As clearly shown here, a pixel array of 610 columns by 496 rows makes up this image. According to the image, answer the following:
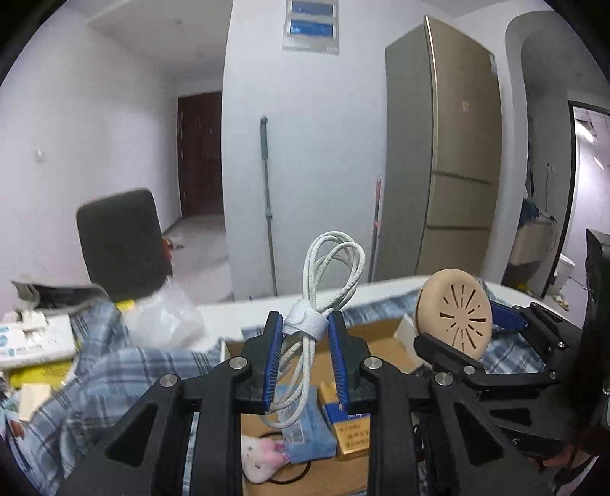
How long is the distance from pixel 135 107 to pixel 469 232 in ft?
10.749

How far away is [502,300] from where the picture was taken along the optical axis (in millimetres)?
381

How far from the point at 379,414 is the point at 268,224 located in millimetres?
1289

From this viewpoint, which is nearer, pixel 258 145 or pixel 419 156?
pixel 419 156

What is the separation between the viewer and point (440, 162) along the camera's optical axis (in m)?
0.829

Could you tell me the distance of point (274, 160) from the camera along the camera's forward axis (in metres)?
1.191

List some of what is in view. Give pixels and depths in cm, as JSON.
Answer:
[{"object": "blue pack", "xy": [300, 431], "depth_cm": 15.6}, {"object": "white-pink sock", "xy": [262, 457], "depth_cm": 13.4}, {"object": "disc", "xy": [453, 308], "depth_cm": 14.3}, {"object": "black chair", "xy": [121, 239], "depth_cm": 67.5}, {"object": "yellow-blue packet", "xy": [349, 431], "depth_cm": 16.4}, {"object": "open cardboard box", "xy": [381, 332], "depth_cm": 29.7}]

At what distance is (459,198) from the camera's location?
2.966 ft

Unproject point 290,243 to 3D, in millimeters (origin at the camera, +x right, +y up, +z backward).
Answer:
(-86, 83, -1391)

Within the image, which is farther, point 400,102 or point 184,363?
point 400,102

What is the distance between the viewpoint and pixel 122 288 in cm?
71.8

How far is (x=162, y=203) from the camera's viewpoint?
113.46 inches

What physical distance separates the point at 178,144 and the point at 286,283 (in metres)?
3.345

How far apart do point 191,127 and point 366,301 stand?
4.038 meters

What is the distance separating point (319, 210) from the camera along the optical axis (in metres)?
1.344

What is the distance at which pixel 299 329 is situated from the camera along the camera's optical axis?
0.358ft

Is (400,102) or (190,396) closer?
(190,396)

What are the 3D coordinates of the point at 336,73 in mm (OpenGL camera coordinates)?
(183, 1052, -1023)
